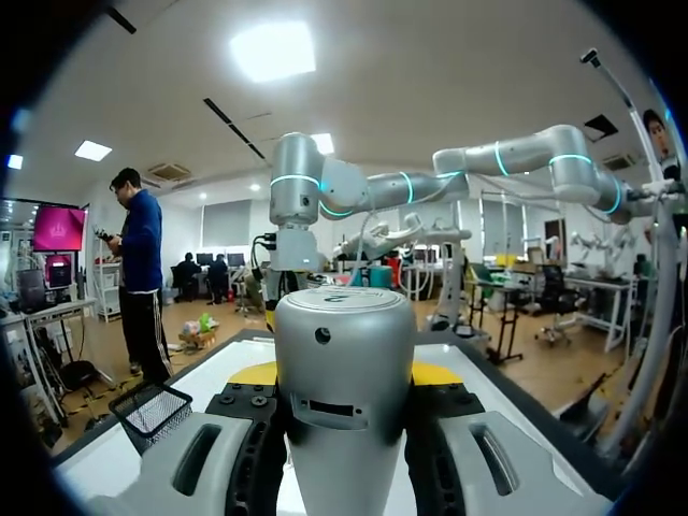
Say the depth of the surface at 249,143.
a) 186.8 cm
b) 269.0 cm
b
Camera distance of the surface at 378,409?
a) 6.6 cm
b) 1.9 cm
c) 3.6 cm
a
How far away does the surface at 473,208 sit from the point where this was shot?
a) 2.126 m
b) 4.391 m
b
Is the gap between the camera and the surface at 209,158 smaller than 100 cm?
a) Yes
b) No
b
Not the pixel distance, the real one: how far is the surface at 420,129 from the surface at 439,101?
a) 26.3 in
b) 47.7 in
a
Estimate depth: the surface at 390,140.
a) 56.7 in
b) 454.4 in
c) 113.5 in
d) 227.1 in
c
